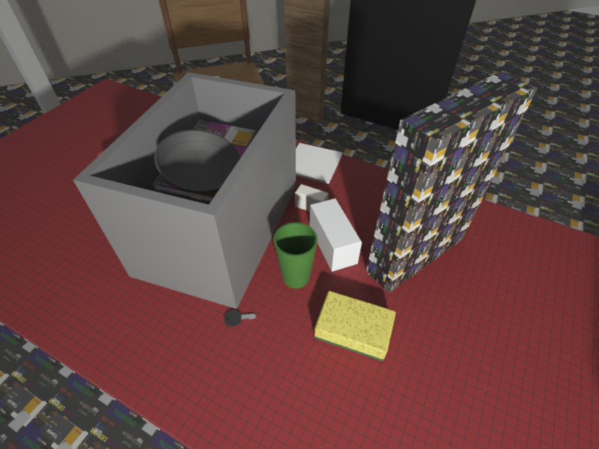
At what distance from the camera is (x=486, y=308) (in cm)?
61.8

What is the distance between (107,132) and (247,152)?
0.577m

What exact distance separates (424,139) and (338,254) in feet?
0.871

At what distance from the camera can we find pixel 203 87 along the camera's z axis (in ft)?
2.233

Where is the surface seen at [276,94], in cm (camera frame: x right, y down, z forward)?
(-3.8, -21.7, 64.3)

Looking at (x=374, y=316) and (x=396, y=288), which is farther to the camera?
(x=396, y=288)

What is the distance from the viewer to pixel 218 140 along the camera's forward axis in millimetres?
615

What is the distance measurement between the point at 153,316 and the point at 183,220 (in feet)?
0.707

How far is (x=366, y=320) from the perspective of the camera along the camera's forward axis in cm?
56.8

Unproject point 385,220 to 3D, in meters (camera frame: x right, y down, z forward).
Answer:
(0.123, -0.006, 0.550)

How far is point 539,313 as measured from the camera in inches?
24.09

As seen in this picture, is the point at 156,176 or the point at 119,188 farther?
the point at 156,176

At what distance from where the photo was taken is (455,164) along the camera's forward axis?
0.476m

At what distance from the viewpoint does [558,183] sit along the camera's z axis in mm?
2170

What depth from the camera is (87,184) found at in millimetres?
491

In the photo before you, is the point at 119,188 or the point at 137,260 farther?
the point at 137,260

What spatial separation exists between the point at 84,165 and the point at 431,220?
29.22 inches
